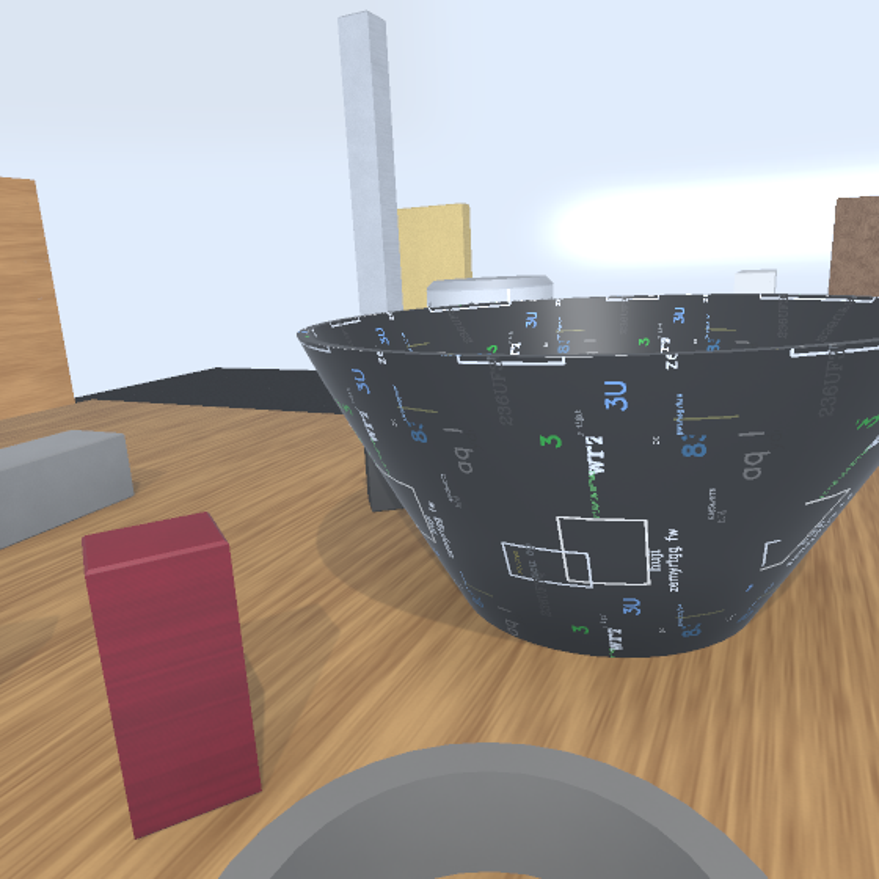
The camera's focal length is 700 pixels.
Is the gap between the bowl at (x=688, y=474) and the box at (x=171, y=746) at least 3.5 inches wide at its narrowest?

No.

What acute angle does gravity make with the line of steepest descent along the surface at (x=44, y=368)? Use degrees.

0°.

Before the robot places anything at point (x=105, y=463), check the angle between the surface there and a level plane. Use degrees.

90°.

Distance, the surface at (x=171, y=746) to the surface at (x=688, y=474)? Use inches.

5.1 inches.

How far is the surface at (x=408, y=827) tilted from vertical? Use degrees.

0°.

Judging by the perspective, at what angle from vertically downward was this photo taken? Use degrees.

76°.

